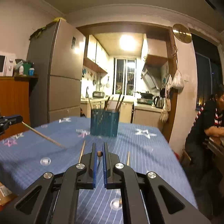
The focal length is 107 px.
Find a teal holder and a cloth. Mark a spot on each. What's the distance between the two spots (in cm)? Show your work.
Teal holder: pixel (104, 123), depth ≈ 53.1 cm
Cloth: pixel (22, 155), depth ≈ 29.9 cm
Offset across the image ≈ 33.3 cm
Depth offset = 53.1 - 29.9 = 23.2 cm
Straight-line distance = √(offset across the image² + depth offset²) = √(33.3² + 23.2²) = 40.6 cm
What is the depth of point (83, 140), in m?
0.485
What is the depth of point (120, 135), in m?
0.575
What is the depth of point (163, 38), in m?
1.174
